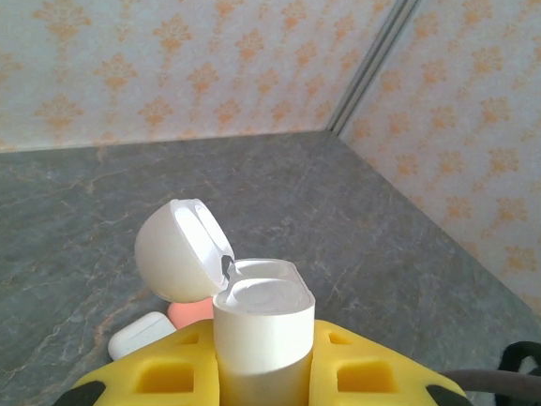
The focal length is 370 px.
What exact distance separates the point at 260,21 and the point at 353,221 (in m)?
0.362

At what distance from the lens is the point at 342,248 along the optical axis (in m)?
0.569

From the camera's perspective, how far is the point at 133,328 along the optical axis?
32.5 centimetres

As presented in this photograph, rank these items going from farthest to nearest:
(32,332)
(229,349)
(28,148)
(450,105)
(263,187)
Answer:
(450,105) > (263,187) > (28,148) > (32,332) > (229,349)

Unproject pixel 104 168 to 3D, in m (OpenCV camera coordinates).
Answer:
(-0.225, -0.047, 0.491)

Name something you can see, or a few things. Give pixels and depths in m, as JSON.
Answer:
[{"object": "open charging case", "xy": [262, 323], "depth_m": 0.066}]

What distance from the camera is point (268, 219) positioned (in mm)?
548

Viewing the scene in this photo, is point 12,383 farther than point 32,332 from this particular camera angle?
No

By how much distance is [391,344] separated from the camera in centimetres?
46.3

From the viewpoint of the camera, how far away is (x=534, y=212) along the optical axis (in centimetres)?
67.6

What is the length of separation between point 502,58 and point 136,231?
69.0cm

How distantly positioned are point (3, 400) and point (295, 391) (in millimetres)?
305

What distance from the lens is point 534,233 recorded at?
0.681 meters

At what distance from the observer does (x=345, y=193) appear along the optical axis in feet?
2.284

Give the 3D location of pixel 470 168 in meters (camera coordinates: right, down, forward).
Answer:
(0.396, -0.069, 0.741)

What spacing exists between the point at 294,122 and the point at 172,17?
0.394 m

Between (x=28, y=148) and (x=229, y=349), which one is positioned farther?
(x=28, y=148)

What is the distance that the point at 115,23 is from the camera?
0.452 m
